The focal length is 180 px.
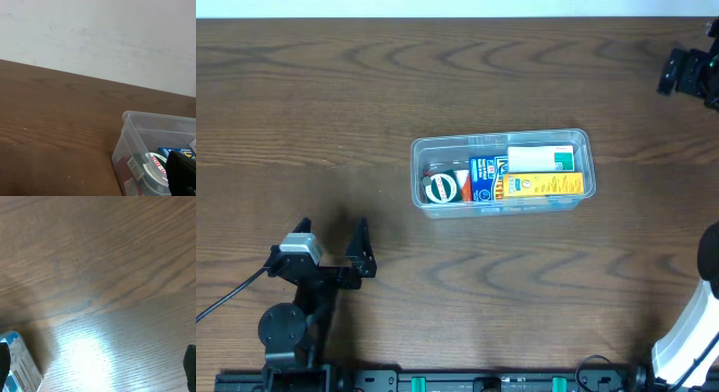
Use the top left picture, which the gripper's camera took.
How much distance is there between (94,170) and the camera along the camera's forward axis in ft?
0.99

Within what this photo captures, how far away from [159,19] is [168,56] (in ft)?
0.44

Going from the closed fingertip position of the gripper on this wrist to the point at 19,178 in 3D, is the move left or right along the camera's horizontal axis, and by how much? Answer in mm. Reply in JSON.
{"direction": "left", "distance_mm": 102}

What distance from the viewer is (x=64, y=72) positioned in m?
0.60

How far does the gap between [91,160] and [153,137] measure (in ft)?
0.42

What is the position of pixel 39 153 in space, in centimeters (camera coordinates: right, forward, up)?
(-10.1, 29.5, -9.5)

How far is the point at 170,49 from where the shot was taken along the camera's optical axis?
2.054 feet

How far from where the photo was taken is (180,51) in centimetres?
63.5

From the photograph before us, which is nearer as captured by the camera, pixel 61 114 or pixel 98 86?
pixel 61 114

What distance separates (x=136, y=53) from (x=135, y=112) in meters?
0.35

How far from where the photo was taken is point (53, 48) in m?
0.56

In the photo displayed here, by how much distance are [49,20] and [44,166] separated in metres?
0.42

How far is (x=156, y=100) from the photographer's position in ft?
2.02

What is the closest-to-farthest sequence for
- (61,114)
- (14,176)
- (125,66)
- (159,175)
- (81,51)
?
(159,175), (14,176), (61,114), (81,51), (125,66)

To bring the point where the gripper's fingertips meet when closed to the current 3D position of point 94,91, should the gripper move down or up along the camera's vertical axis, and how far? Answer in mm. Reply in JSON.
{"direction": "up", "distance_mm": 55}

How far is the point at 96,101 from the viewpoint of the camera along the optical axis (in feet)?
1.63

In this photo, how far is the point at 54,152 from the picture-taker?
0.31 m

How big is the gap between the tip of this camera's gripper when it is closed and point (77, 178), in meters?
0.21

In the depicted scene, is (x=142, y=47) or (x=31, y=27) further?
(x=142, y=47)

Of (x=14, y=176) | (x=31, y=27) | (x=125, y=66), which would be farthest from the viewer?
(x=125, y=66)

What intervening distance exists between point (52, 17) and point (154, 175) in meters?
0.49

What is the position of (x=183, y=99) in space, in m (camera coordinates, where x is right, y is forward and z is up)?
(0.312, 0.691, -0.007)

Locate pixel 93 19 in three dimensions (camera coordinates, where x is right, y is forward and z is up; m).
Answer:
(-0.015, 0.537, 0.237)

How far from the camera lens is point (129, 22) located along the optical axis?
1.832 feet

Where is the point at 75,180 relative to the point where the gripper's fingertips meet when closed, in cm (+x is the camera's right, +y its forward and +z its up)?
(-2.3, 17.9, -9.5)

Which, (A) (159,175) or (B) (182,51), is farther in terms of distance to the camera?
(B) (182,51)

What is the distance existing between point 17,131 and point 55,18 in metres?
0.36
